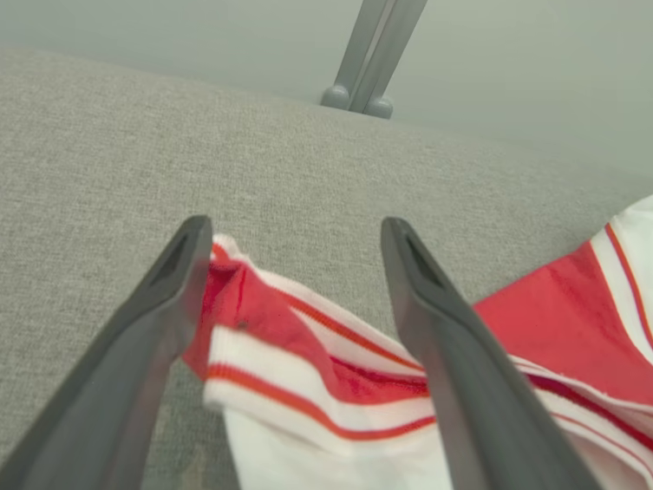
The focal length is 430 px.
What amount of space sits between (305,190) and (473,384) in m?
0.180

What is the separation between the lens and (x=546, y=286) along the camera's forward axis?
23.7 cm

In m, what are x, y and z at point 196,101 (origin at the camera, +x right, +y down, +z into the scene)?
(-0.090, -0.099, 0.278)

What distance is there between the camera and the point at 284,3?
52.4 cm

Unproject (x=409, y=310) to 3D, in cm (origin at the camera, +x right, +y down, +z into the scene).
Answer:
(1.7, 1.3, 8.9)

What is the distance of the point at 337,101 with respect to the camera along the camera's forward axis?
64.1cm

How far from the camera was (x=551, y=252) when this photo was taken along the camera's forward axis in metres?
0.270

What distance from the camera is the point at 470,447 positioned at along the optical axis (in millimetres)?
68

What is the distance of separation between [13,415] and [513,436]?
0.144 m

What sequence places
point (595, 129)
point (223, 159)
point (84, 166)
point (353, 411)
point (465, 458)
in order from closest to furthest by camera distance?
point (465, 458), point (353, 411), point (84, 166), point (223, 159), point (595, 129)

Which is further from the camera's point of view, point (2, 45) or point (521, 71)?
point (521, 71)

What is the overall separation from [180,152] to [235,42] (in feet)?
1.315

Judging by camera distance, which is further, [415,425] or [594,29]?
[594,29]

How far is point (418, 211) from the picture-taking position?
25.8 centimetres

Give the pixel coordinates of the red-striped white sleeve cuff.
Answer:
(301, 361)

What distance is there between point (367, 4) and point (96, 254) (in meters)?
0.512

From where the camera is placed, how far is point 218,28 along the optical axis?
53.8 cm

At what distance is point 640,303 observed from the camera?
0.236 meters
